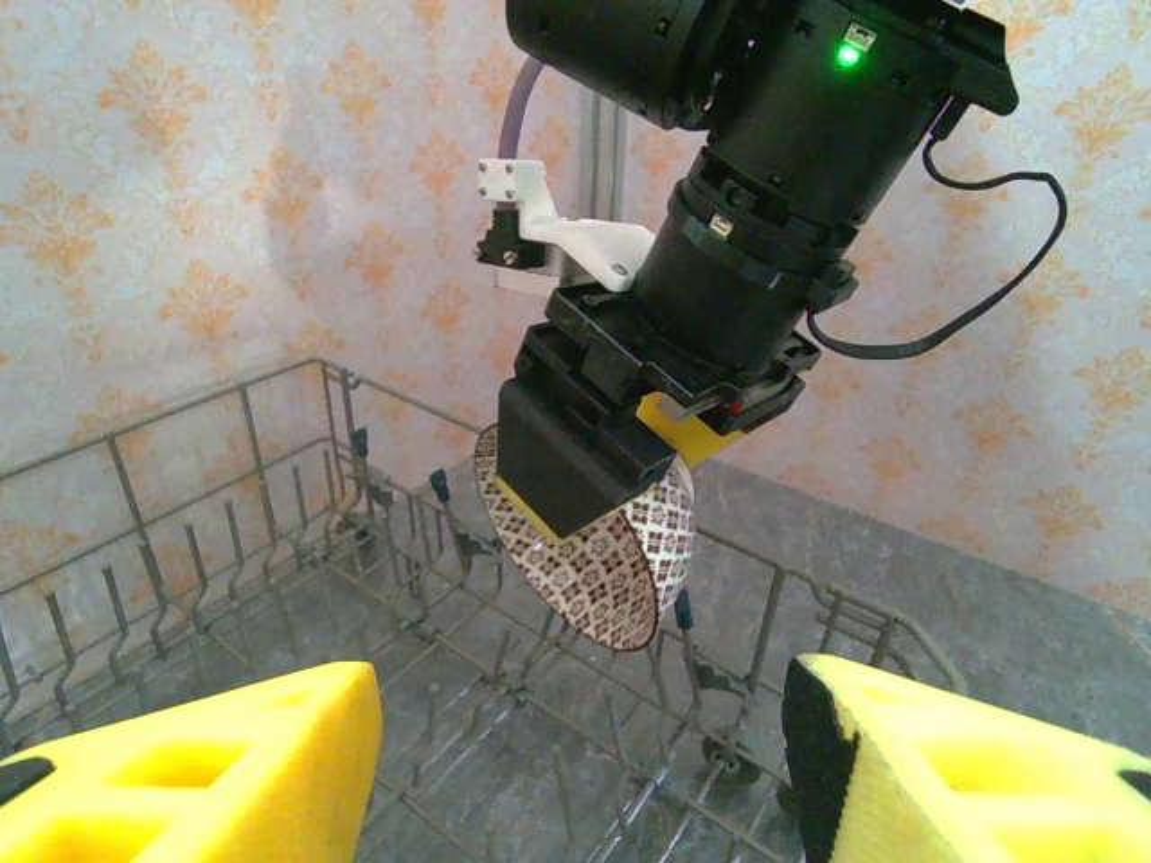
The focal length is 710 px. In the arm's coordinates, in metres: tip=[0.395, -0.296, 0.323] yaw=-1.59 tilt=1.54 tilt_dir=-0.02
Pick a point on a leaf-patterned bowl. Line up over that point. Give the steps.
Leaf-patterned bowl: pixel (608, 606)
Where the gripper would land: below the image
Gap right in the image ≈ 0.019 m
Gap up in the image ≈ 0.182 m
Image right, in the arm's axes = (cos(yaw), sin(yaw)) = (cos(-1.59), sin(-1.59)) = (-0.019, -1.000)
Image up, in the arm's axes = (-sin(yaw), cos(yaw)) = (1.000, -0.019)
Move = gap right × image right + gap up × image up = 0.019 × (-0.019, -1.000) + 0.182 × (1.000, -0.019) = (0.182, -0.022) m
Goal = tip + move = (0.395, -0.296) + (0.182, -0.022) = (0.577, -0.318) m
Length of the move = √(0.182² + (-0.022)²) = 0.183 m
Lined up before the move (within 0.02 m)? 0.183 ≥ 0.02, so no
